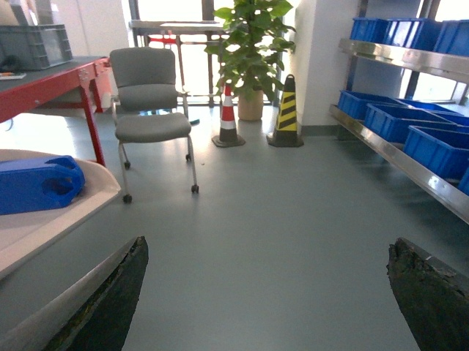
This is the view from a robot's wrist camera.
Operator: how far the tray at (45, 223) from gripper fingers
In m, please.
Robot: 0.263 m away.
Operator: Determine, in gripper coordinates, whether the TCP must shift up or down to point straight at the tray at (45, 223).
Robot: It's down.
